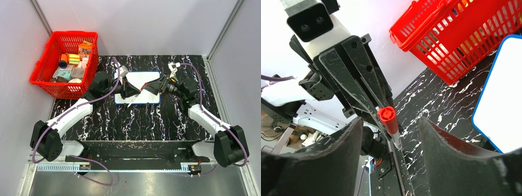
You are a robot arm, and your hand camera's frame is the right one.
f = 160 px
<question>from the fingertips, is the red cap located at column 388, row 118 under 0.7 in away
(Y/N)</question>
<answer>N.</answer>
